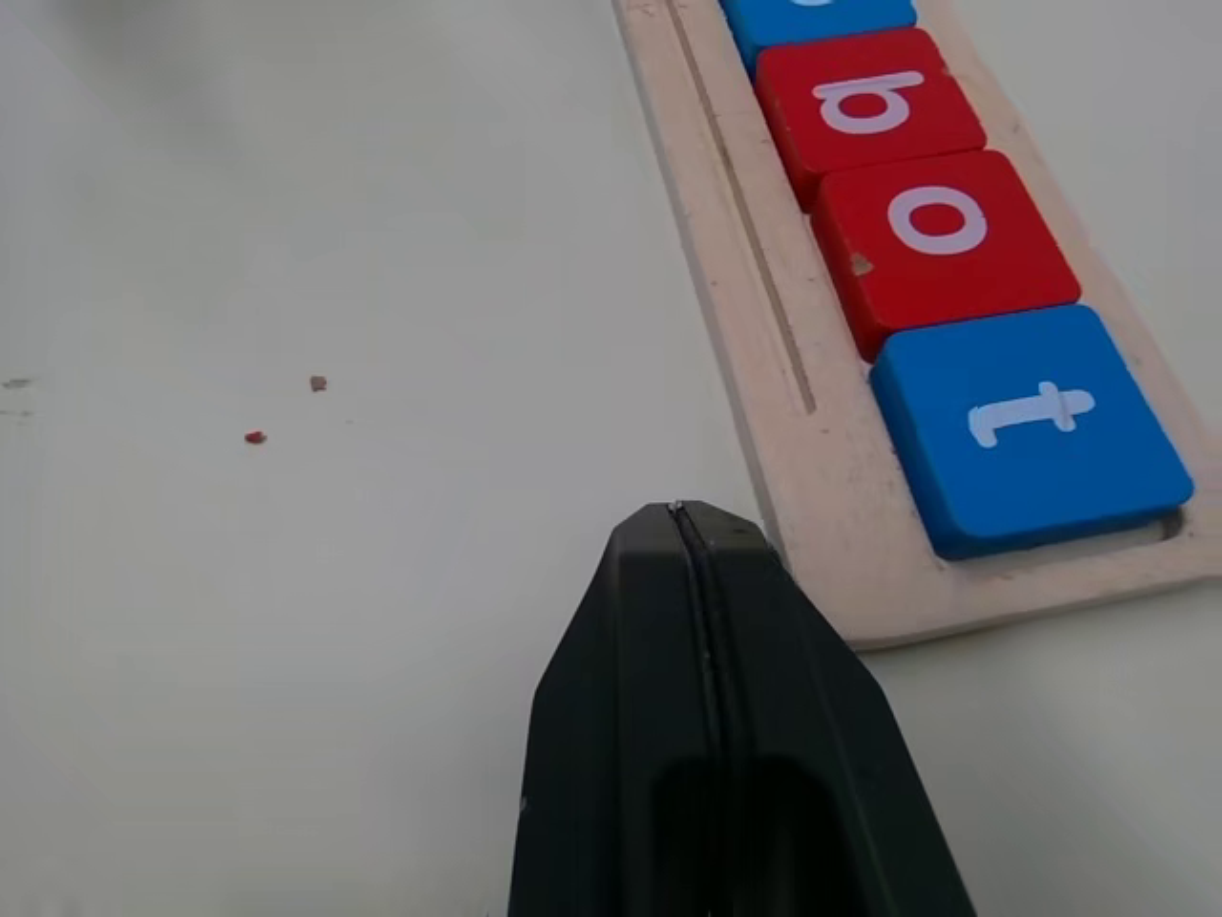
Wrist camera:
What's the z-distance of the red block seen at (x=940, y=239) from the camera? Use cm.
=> Estimated at 12 cm.
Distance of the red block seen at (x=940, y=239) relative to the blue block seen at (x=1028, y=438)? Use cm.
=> It's about 4 cm.
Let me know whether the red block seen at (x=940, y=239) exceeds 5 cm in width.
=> no
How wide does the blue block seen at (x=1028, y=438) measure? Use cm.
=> 3 cm wide.
